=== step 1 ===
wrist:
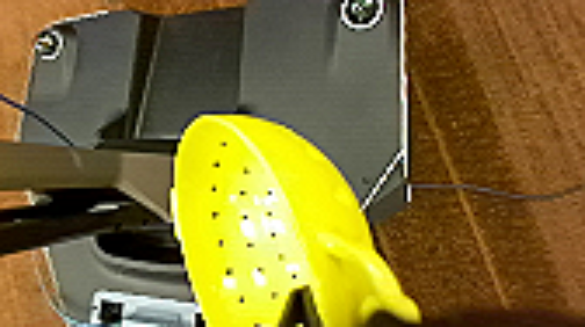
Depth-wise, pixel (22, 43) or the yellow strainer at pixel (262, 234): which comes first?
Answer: yellow strainer at pixel (262, 234)
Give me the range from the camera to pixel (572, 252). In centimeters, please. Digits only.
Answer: 59.7
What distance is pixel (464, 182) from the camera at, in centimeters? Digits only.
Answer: 64.4
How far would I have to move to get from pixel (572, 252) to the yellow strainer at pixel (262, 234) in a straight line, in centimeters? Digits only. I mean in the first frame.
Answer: 69.3
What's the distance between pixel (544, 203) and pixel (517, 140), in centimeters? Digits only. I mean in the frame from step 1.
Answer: 13.2
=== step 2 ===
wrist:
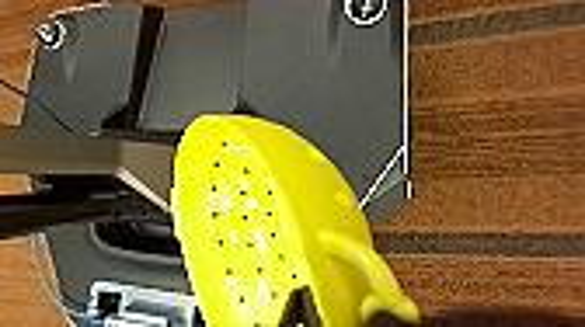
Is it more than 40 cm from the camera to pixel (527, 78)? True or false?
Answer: True
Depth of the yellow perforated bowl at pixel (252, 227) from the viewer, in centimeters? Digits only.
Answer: 20.5
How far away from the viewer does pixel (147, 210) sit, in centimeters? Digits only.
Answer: 31.9
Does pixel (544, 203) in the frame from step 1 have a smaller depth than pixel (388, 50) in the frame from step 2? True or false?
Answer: False
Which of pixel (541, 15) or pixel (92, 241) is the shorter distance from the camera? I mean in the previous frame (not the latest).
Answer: pixel (92, 241)
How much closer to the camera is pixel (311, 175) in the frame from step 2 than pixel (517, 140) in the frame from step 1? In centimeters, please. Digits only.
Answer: 48.3
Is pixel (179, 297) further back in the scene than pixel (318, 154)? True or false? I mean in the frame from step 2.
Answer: True
